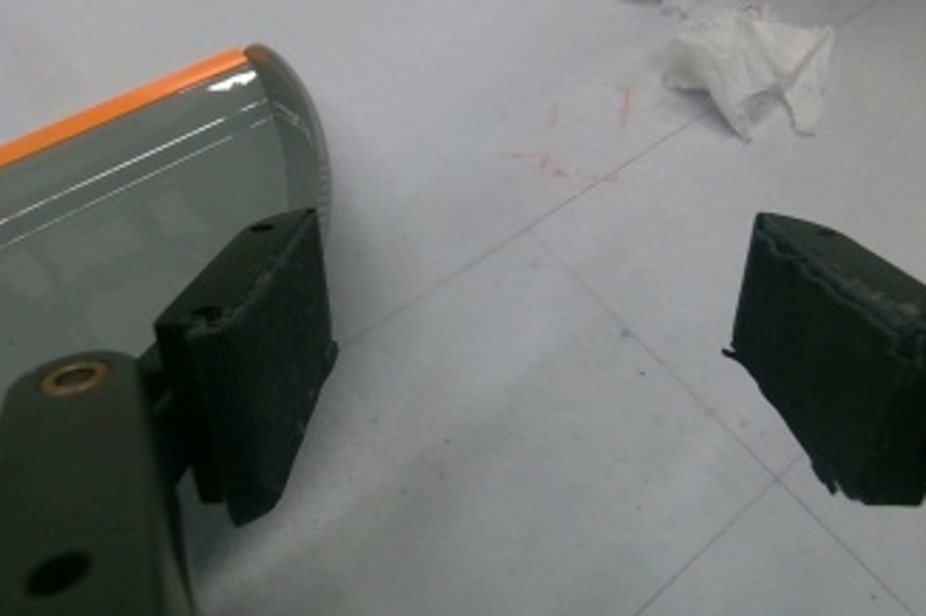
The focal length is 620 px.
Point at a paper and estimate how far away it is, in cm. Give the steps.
Position in the image: (742, 55)
Edges: (672, 58), (825, 88)
Apparent size = sqrt((825 - 672)**2 + (88 - 58)**2) = 156 px
Physical size ~ 5.4 cm
Distance = focal length * physical size / apparent size = 620 * 5.4 / 156 = 21.5 cm
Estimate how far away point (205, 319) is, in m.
0.075
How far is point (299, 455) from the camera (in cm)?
14.9
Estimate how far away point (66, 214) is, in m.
0.181
